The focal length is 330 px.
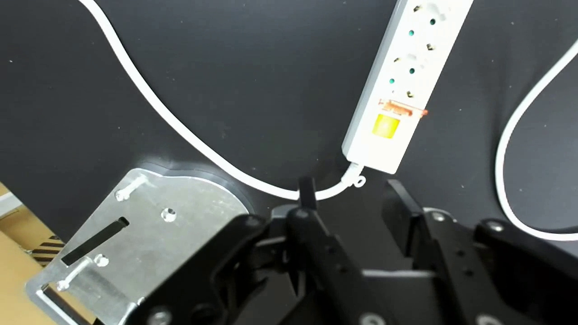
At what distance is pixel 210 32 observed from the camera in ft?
1.006

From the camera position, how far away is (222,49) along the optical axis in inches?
12.27

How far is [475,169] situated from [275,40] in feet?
0.799

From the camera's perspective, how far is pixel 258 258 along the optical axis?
0.116 m

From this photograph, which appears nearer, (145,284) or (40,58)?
(40,58)

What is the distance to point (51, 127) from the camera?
0.340m

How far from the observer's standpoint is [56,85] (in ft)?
1.068

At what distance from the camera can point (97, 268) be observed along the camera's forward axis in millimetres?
374

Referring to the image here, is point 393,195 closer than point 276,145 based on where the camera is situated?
Yes

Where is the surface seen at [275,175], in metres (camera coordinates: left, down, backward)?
(0.016, 0.012, -0.353)

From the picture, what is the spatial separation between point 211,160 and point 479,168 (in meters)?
0.281

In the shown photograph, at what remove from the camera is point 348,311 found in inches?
2.82

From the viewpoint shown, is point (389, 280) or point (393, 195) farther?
point (393, 195)

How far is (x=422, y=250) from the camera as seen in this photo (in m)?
0.123

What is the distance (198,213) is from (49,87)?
7.50 inches

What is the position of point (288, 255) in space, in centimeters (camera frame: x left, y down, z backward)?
(0.1, 3.3, -12.0)

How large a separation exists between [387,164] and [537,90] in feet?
0.506
